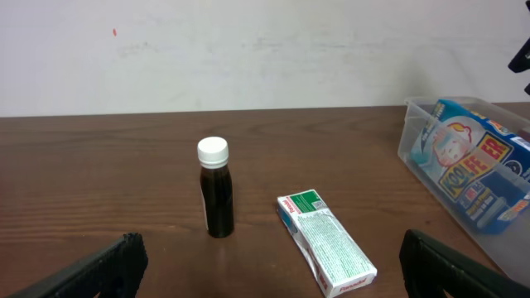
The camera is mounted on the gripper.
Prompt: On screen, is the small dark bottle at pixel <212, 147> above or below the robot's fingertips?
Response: Above

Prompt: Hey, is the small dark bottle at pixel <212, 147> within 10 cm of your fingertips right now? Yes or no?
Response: No

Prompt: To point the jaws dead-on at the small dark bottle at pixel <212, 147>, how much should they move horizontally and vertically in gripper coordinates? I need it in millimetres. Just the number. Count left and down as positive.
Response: (52, 40)

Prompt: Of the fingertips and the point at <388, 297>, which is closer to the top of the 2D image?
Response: The fingertips

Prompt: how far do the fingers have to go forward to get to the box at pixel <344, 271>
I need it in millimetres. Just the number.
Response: 97

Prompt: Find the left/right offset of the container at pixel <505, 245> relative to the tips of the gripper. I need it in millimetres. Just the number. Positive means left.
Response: -240

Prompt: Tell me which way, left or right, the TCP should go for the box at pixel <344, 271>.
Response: right

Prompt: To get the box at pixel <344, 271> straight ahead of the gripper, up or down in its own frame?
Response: down

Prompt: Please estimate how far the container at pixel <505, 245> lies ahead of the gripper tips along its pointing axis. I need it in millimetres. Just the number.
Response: 128

